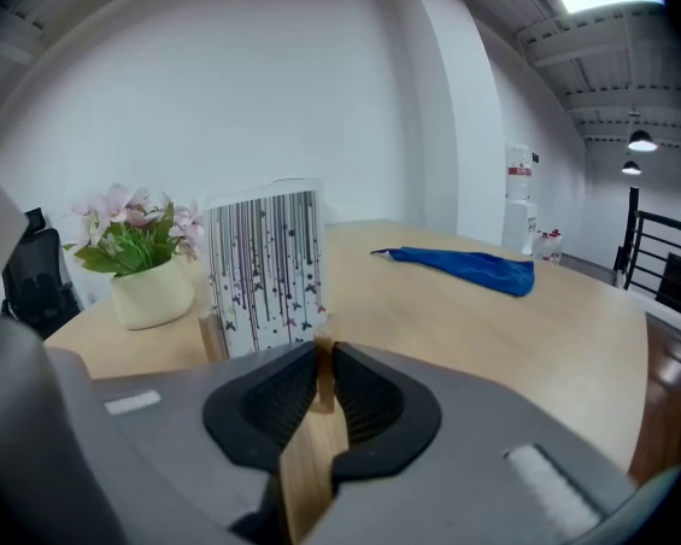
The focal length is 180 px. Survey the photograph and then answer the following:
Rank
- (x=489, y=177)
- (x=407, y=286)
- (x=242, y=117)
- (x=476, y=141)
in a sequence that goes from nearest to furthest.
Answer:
(x=407, y=286) → (x=242, y=117) → (x=476, y=141) → (x=489, y=177)

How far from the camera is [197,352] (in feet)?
0.49

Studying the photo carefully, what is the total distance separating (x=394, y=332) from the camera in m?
0.18

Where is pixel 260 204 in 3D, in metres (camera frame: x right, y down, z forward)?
(-0.053, -0.045, 0.109)

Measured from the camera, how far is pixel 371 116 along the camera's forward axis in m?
0.74

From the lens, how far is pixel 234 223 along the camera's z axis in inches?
4.42

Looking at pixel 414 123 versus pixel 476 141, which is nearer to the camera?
pixel 476 141

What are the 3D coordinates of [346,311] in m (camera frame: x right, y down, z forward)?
(0.007, 0.047, 0.216)

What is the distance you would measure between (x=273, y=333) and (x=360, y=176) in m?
0.91

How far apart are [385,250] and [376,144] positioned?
2.432 ft

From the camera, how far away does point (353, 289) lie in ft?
0.87

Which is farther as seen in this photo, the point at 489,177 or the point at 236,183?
the point at 489,177

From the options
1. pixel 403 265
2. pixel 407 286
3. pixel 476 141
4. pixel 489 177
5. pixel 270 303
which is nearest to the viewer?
pixel 270 303

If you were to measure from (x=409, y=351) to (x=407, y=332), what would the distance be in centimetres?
2.6

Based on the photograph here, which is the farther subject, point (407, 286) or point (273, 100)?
point (273, 100)

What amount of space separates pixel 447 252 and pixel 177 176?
3.554 ft

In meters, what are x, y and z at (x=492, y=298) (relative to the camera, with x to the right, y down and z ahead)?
(0.201, 0.038, 0.206)

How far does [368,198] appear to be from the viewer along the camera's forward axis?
35.41 inches

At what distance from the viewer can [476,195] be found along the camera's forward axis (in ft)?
2.65

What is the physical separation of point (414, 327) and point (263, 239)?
16.4 centimetres

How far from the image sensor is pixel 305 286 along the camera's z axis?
11.4 cm

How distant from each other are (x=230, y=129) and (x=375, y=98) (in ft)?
2.45

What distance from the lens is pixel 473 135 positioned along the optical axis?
0.68 meters
